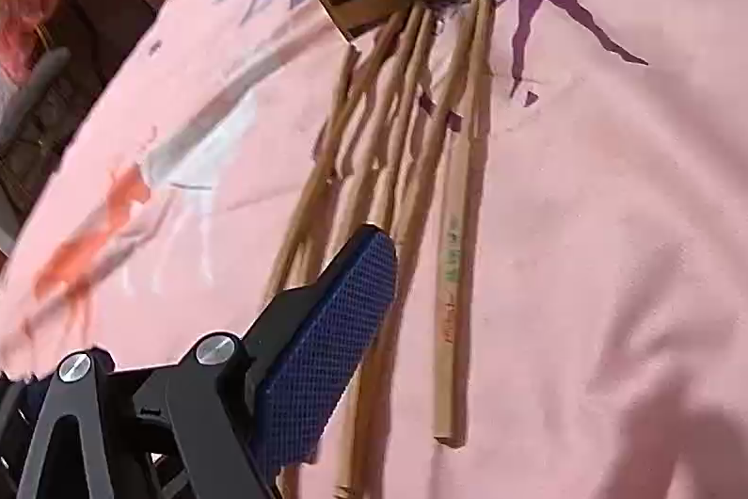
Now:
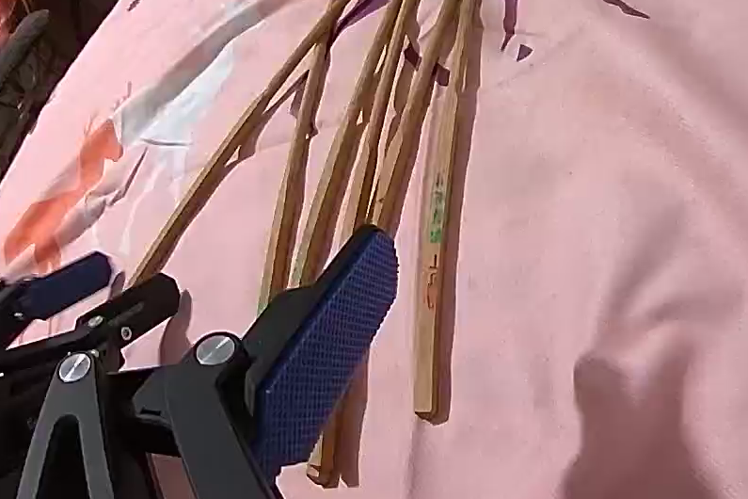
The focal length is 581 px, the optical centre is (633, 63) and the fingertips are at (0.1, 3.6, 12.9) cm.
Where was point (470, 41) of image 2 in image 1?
[481, 88]
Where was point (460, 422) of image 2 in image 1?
[477, 446]
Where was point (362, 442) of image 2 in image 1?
[387, 465]
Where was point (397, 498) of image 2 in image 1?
out of view
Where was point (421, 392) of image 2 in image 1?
[440, 419]
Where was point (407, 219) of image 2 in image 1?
[425, 259]
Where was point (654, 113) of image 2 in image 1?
[652, 157]
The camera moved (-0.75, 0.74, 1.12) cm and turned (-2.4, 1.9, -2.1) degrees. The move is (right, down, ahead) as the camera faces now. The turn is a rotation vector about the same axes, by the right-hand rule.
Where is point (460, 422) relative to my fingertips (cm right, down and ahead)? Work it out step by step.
Same point in image 1: (477, 446)
Lens distortion: too large to triangulate
Estimated depth ≈ 12.5 cm
Right of the camera ≈ -4.5 cm
Down from the camera ≈ 9.3 cm
Offset = (right, down, depth) − fingertips = (-4.5, 9.3, 12.5) − (0.1, 3.6, 12.9) = (-4.6, 5.7, -0.4) cm
Between the fingers? no
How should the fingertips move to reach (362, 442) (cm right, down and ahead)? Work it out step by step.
Same point in image 1: (387, 465)
Lens distortion: too large to triangulate
Estimated depth ≈ 12.3 cm
Right of the camera ≈ -7.6 cm
Down from the camera ≈ 10.6 cm
Offset = (right, down, depth) − fingertips = (-7.6, 10.6, 12.3) − (0.1, 3.6, 12.9) = (-7.7, 7.0, -0.6) cm
Between the fingers? no
